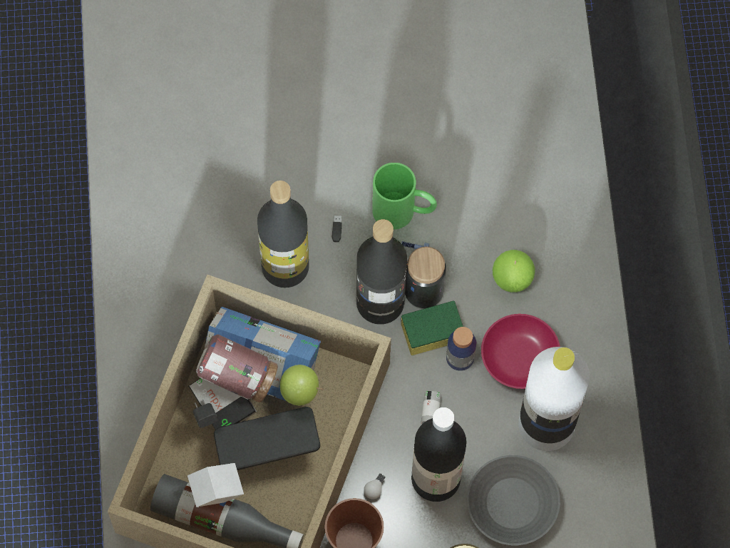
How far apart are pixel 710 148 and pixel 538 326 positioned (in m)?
1.030

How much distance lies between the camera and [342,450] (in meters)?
3.441

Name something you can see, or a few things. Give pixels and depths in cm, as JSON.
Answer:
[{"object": "bottle", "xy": [283, 238], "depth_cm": 348.4}, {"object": "block", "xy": [215, 484], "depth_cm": 340.8}]

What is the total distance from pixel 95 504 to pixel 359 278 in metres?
0.969

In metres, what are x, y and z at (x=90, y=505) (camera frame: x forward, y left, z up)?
(4.239, 0.504, -0.425)

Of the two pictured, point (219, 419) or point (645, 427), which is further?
point (645, 427)

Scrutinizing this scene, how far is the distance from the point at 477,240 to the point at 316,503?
504mm

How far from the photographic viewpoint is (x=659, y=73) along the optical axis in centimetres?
376.2

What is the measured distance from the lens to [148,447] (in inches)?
136.81

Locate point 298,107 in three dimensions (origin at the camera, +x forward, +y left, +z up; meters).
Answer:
(3.779, 0.109, 0.272)

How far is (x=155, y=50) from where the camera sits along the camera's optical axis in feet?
12.519

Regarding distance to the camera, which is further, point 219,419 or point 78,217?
point 78,217

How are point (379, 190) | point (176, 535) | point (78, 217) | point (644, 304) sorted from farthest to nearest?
point (78, 217)
point (644, 304)
point (379, 190)
point (176, 535)

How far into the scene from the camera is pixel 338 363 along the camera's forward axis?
11.859 feet

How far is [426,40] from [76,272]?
0.954 m

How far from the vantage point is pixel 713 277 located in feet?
11.414

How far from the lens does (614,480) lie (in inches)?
139.82

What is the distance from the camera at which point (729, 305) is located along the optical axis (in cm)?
439.2
